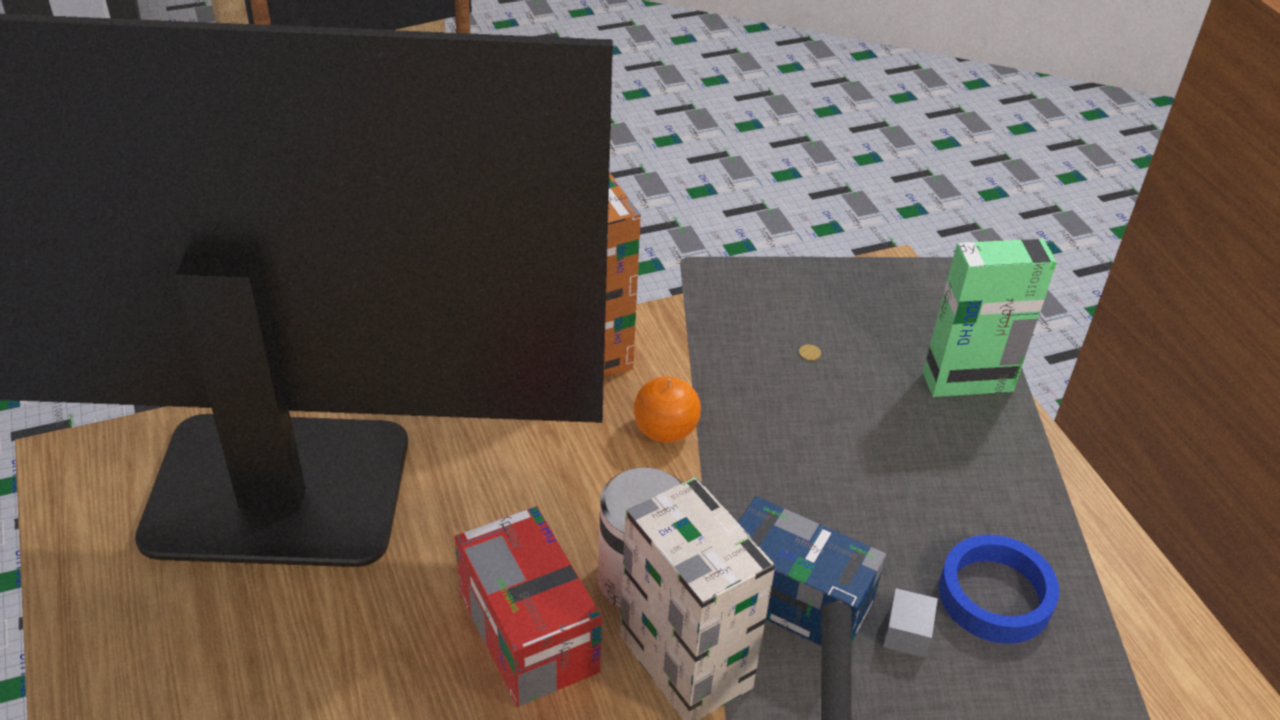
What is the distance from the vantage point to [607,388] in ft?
4.26

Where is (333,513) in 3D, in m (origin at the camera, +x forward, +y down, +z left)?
(1.158, 0.137, 0.273)

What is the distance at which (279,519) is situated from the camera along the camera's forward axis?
1150 millimetres

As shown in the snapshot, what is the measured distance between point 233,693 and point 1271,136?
45.78 inches

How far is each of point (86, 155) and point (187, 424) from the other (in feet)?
1.19

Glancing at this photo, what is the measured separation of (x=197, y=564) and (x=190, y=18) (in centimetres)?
286.0

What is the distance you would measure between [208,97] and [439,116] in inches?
6.24

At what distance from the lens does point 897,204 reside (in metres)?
3.11

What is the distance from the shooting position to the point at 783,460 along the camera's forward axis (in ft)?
4.06

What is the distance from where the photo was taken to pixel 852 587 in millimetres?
1046

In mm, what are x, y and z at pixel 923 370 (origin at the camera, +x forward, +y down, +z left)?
(1330, 11, -290)

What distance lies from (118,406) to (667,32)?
6.109 ft

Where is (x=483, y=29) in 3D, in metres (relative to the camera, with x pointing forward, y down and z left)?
(3.627, -0.921, 0.436)

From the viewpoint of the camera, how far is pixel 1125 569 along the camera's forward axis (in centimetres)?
115.9

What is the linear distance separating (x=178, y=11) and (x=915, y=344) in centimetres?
292.5

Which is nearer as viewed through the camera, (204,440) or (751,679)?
(751,679)

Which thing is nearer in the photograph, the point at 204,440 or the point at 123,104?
the point at 123,104

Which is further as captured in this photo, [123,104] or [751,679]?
[751,679]

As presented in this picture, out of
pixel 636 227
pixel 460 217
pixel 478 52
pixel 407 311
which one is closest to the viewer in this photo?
pixel 478 52

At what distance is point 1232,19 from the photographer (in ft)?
4.57

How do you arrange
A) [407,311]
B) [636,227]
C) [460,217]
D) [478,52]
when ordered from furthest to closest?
[636,227] → [407,311] → [460,217] → [478,52]

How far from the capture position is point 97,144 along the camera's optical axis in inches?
36.39

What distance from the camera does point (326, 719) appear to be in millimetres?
1021
